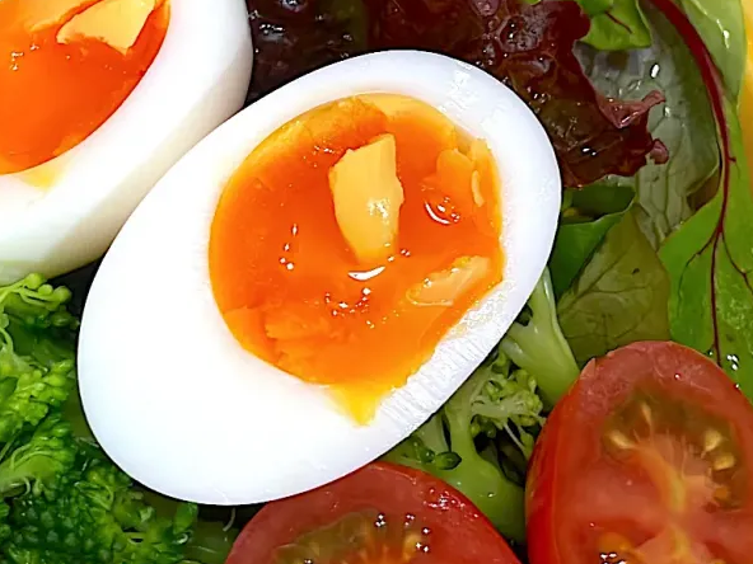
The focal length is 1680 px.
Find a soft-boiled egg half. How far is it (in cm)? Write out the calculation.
Location: (316, 277)
Endpoints: (111, 455), (522, 104)
Apparent size = sqrt((522 - 111)**2 + (455 - 104)**2) = 540 px
True size ~ 5.7 cm
Distance from the camera = focal length * true size / apparent size = 1680 * 5.7 / 540 = 17.7 cm
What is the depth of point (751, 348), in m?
0.188
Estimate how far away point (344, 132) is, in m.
0.183
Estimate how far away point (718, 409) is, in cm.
17.7
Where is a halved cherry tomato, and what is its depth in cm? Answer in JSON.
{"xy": [659, 523], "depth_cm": 17.2}
